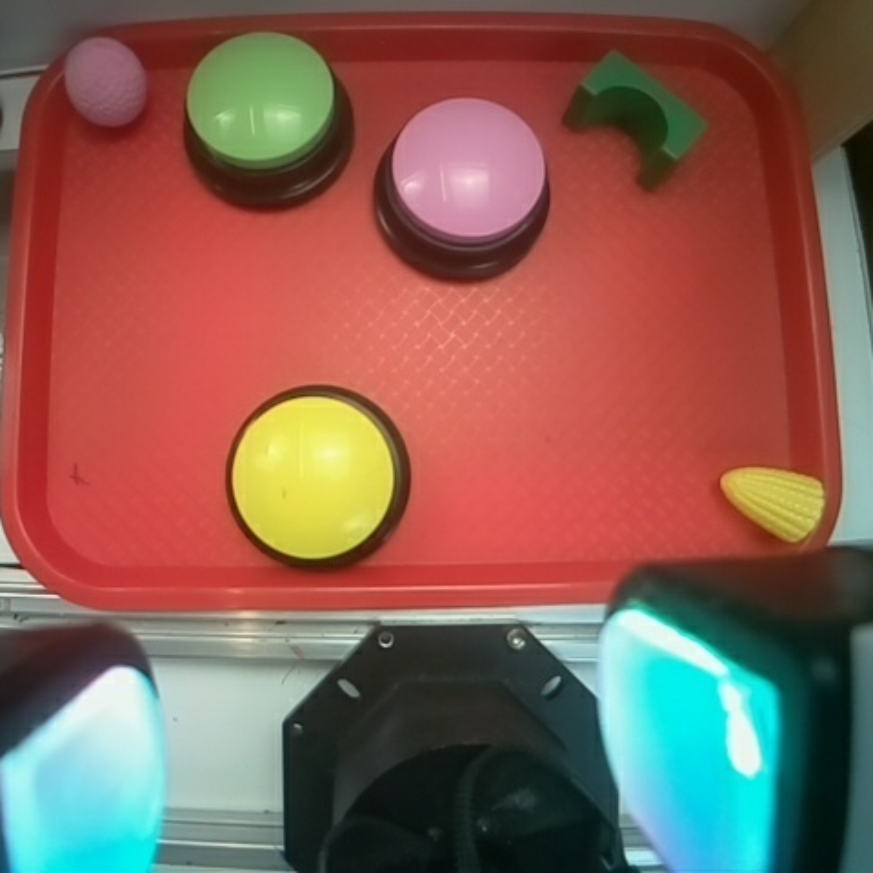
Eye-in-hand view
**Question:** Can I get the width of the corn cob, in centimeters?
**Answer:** Maybe 3.0 cm.

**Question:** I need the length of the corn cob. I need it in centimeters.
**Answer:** Maybe 4.9 cm.

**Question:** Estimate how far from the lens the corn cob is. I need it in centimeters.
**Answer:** The corn cob sits about 27.9 cm away.

